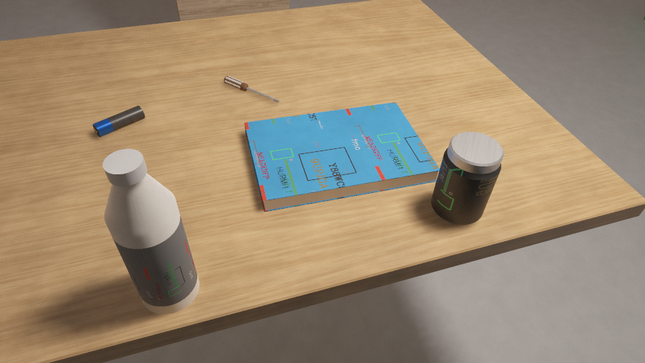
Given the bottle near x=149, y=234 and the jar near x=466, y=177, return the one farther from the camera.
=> Of the bottle near x=149, y=234 and the jar near x=466, y=177, the one with the larger depth is the jar.
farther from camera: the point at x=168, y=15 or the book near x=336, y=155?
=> Out of the point at x=168, y=15 and the book near x=336, y=155, the one further from the camera is the point at x=168, y=15.
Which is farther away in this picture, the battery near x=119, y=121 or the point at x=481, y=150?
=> Of the two, the battery near x=119, y=121 and the point at x=481, y=150, the farther is the battery near x=119, y=121.
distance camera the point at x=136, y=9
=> Relative to the camera, the point at x=136, y=9 sits at a depth of 2613mm.
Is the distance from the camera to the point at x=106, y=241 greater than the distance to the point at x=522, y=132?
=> nope
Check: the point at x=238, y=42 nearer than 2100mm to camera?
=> yep
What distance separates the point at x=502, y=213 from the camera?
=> The range from the camera to the point at x=502, y=213 is 572mm.
